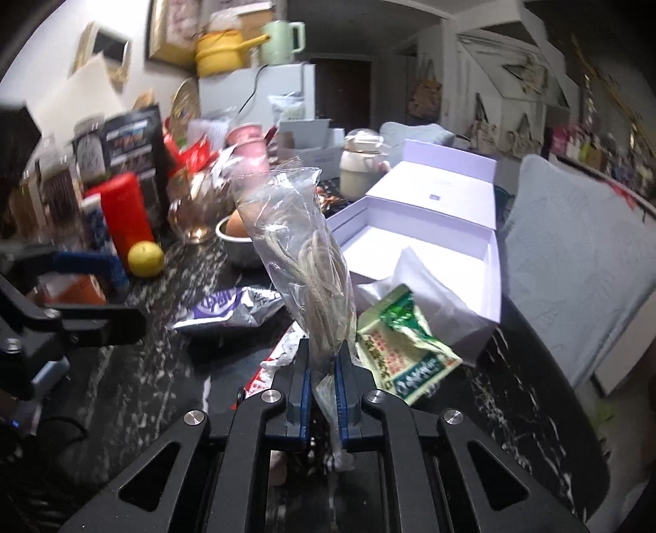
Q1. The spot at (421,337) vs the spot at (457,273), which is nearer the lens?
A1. The spot at (421,337).

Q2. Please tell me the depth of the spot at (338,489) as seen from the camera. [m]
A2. ~0.125 meters.

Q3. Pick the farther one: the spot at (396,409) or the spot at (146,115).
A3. The spot at (146,115).

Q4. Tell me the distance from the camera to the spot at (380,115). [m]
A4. ~3.084 meters.

